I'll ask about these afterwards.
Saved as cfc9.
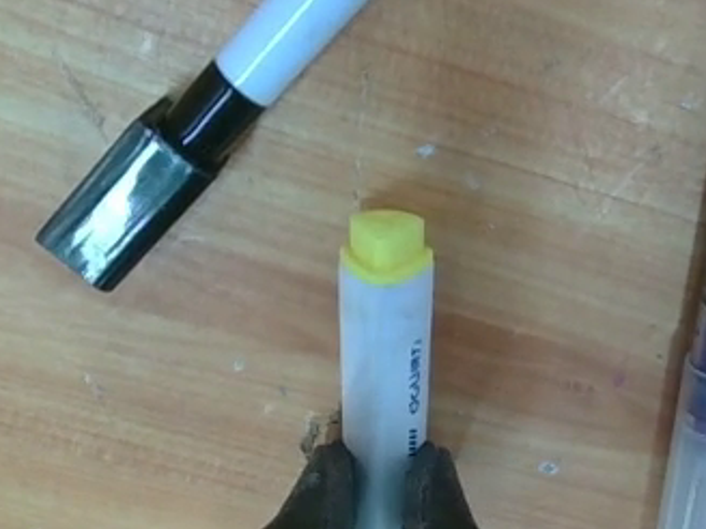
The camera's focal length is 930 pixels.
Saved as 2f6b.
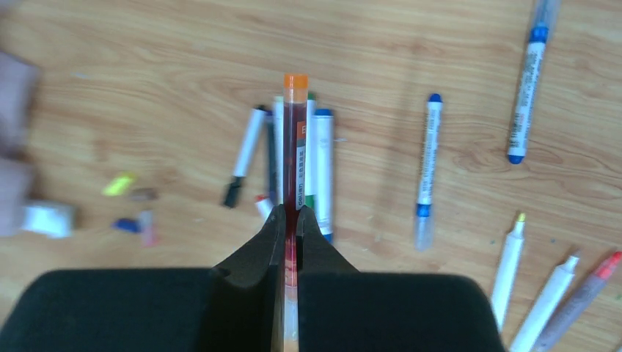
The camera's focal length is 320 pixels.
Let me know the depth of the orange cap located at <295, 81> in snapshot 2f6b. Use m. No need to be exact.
0.12 metres
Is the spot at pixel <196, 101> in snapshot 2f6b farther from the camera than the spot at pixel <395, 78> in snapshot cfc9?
yes
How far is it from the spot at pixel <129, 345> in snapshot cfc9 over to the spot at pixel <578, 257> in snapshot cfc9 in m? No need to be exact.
0.07 metres
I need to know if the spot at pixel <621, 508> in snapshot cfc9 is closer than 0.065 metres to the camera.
no
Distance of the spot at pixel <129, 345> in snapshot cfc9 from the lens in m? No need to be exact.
0.14 metres
